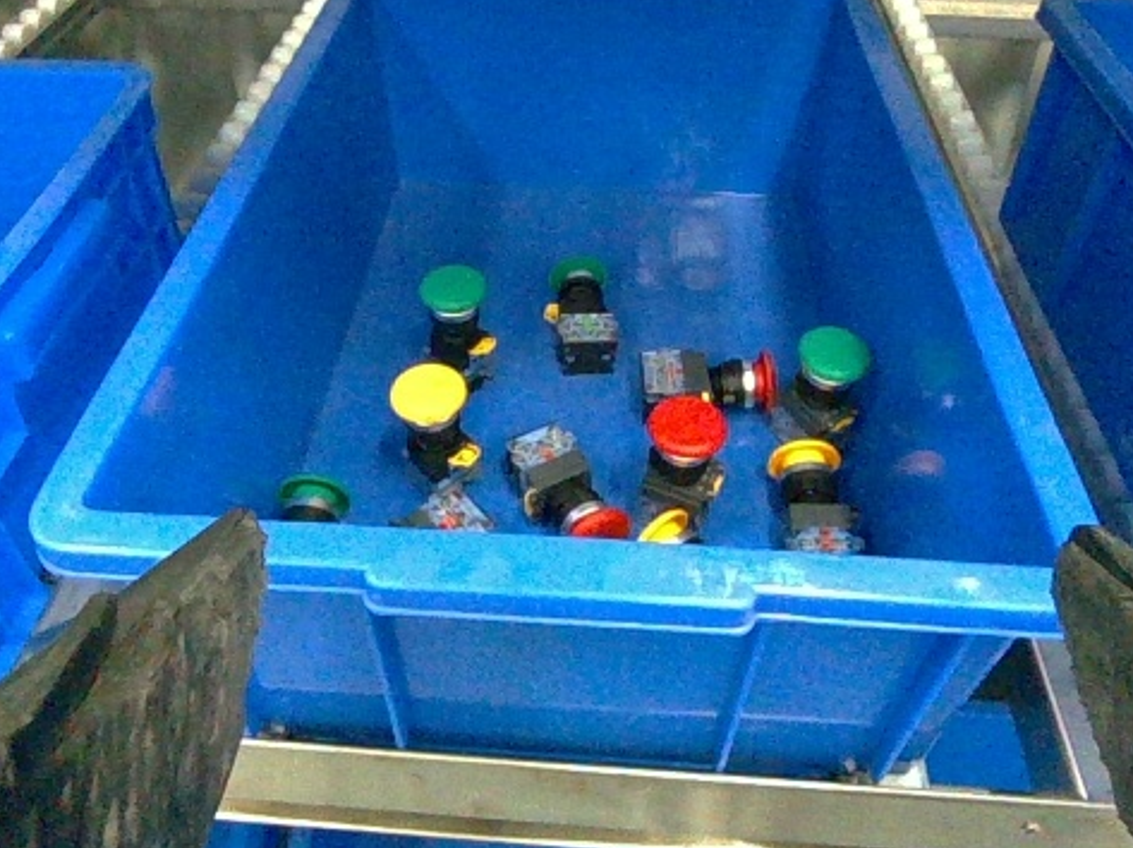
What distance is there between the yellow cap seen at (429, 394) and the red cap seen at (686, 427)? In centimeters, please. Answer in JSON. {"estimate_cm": 13.9}
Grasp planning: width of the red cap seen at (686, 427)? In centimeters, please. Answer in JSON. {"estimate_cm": 4.1}
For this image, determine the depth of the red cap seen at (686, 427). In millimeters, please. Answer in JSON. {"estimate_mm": 494}
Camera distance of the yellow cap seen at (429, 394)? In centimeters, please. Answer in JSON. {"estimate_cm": 52.0}
